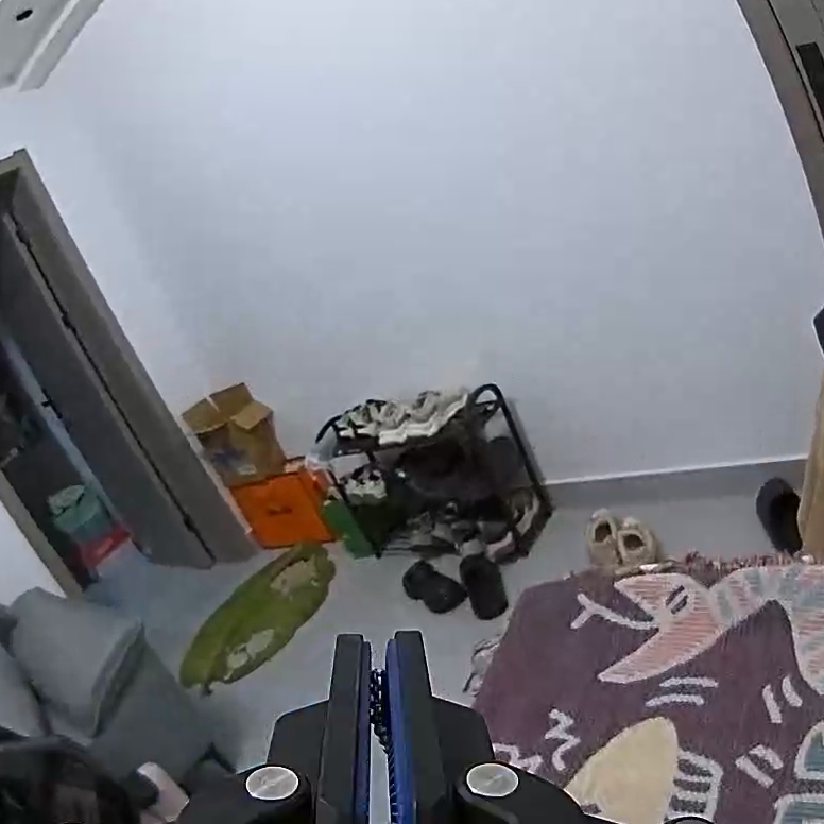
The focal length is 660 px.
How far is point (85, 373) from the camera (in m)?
2.633
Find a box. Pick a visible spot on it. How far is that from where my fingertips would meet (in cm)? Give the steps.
Where the fingertips would meet: pixel (376, 667), depth ≈ 12.9 cm
Box: pixel (233, 429), depth ≈ 255.7 cm
Forward = object depth - fingertip depth = 255.7 - 12.9 = 242.8 cm
Right of the fingertips ≈ -54.7 cm
Down from the fingertips ≈ -26.4 cm
Distance = sqrt(forward^2 + right^2 + down^2) = sqrt(242.8^2 + (-54.7)^2 + (-26.4)^2) = 250.3 cm
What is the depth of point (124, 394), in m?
2.650
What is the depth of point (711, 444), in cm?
166.9
